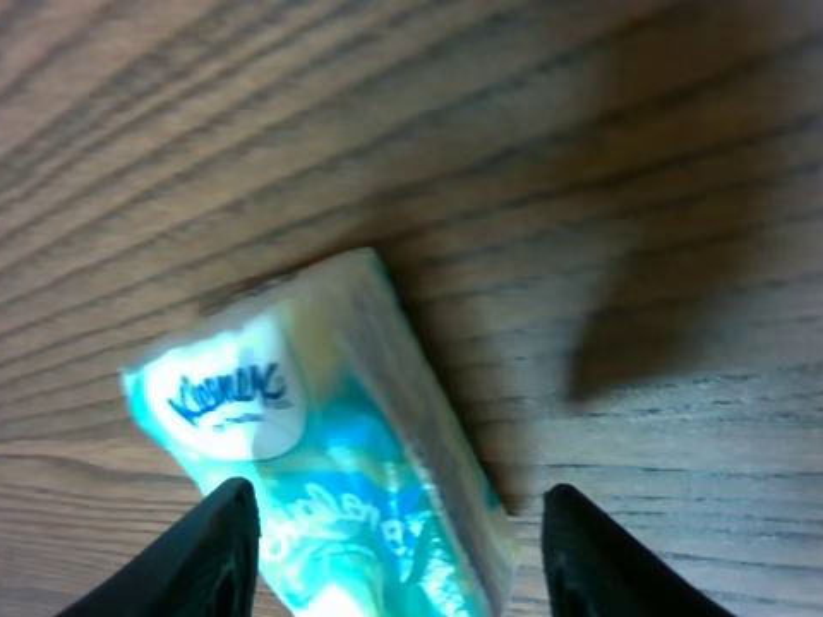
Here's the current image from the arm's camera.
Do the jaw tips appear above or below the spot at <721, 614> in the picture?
above

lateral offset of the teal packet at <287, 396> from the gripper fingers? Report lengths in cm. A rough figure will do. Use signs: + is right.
-2

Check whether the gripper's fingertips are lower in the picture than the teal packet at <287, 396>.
yes

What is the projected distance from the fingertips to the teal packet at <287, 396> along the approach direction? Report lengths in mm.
5

